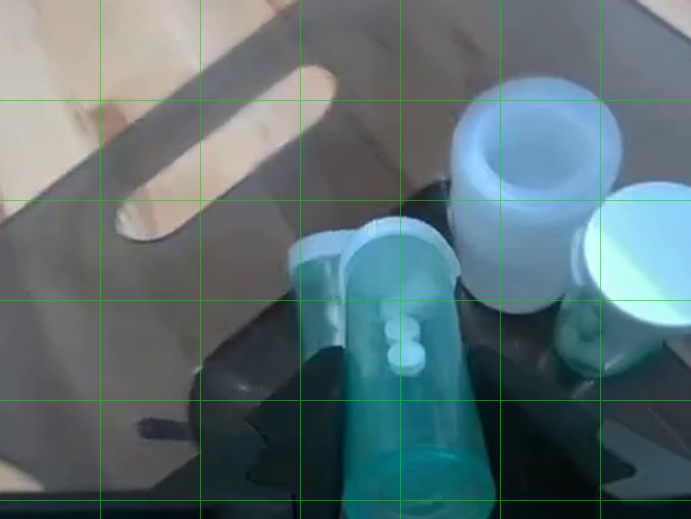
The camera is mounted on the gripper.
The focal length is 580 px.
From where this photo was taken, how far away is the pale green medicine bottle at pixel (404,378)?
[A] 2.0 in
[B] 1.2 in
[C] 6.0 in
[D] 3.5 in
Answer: D
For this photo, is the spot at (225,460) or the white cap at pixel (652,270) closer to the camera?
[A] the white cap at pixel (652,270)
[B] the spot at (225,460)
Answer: B
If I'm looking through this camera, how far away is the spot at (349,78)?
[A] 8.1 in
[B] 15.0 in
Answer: A
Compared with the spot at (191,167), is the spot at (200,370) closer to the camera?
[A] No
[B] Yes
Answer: B
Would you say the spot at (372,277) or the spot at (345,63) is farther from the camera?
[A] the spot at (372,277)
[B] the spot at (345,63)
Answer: B
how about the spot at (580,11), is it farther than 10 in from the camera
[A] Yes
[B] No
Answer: B
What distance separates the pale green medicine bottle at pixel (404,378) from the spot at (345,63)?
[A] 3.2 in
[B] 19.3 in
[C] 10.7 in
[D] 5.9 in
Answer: D
